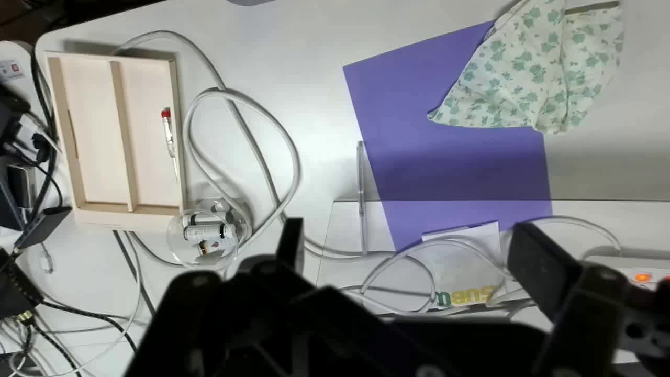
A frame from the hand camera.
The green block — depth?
Not found
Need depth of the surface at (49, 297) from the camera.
781mm
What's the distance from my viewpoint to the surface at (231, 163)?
636mm
